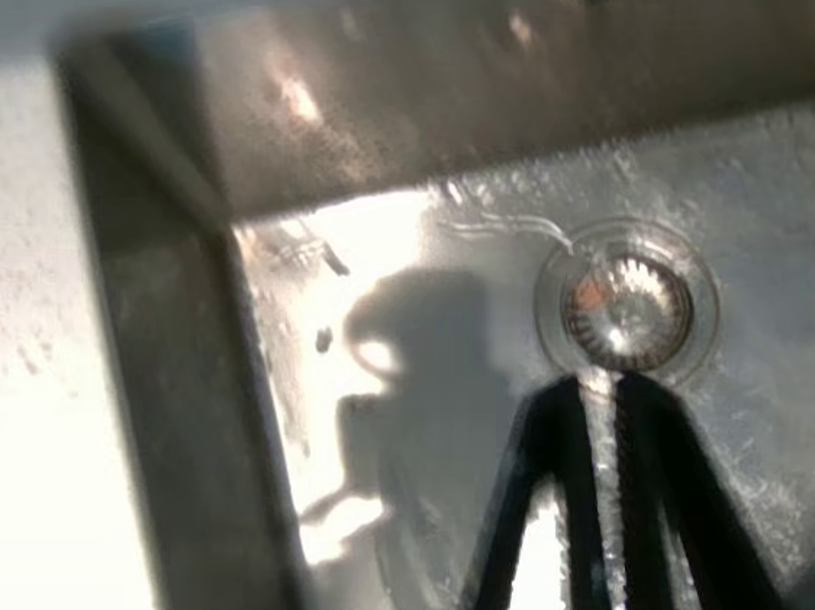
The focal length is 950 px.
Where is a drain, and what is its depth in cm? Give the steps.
Pixel: (625, 306)
Endpoints: (538, 289), (715, 308)
Apparent span = √((715 − 538)² + (308 − 289)²) = 178 px
Real span ≈ 11.9 cm
Depth = focal length × real span ÷ apparent span = 950 × 11.9 ÷ 178 = 63.5 cm
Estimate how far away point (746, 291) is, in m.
0.634
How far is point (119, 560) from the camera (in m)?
0.371
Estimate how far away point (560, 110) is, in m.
0.554
